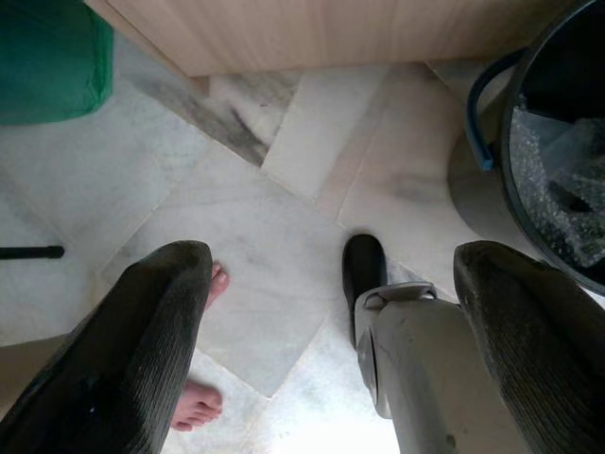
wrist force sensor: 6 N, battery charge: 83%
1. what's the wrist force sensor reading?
6 N
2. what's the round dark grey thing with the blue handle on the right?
it's a bucket-like bin with some clear plastic inside.
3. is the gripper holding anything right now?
no, its fingers are open with nothing between them.
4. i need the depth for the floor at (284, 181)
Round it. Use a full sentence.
The floor at (284, 181) has a depth from the camera of 67 cm.
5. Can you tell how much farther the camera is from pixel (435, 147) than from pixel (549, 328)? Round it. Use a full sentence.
Taking pixel (549, 328) as the reference, pixel (435, 147) is farther away by 58 cm.
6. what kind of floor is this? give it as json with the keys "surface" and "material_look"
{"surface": "floor", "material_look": "pale marble-like tiles"}
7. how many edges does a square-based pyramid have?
eight edges
